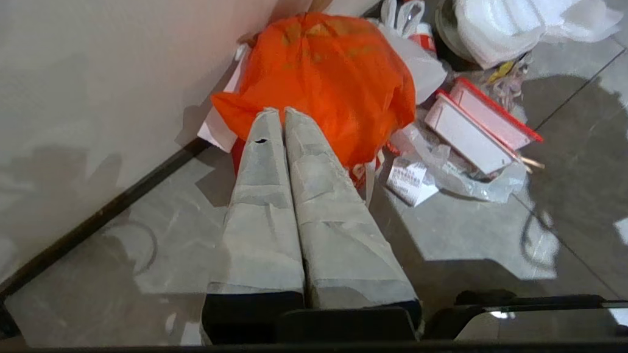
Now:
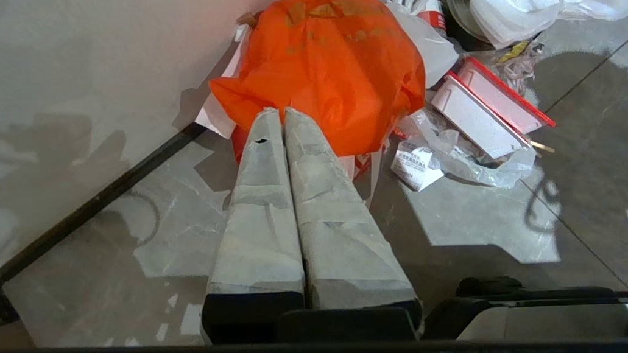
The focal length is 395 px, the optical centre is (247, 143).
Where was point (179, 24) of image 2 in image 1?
[184, 42]
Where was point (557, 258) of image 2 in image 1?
[552, 272]
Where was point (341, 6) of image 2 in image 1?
[334, 27]
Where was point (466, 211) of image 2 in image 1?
[462, 226]
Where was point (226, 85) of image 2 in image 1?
[227, 98]
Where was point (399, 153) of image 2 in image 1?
[394, 169]
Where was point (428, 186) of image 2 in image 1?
[423, 201]
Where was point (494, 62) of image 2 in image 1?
[483, 82]
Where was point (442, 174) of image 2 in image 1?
[437, 189]
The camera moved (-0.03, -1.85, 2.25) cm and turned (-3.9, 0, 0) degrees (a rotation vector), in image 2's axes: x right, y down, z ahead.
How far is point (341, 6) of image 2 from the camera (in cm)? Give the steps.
In image 1: (334, 27)
Lens distortion: small
Without the rotation = (334, 27) rotated by (3.9, 0, 0) degrees = (336, -3)
Parallax in y = -3 − 6 = -9 px, too small to triangulate
Depth ≈ 43.9 cm
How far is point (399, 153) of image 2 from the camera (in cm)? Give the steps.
In image 1: (394, 169)
Lens distortion: small
Without the rotation = (394, 169) rotated by (3.9, 0, 0) degrees = (394, 142)
Parallax in y = 142 − 153 = -11 px
Pixels from centre = 142 − 143 = -1 px
Depth = (focal length × move down − pixels from centre × move ahead) ÷ parallax = (395 × (-1.85) − (-1) × 2.25) ÷ (-11) = (-730.75 − (-2.25)) ÷ (-11) = -728.5 ÷ (-11) = 66.2 cm
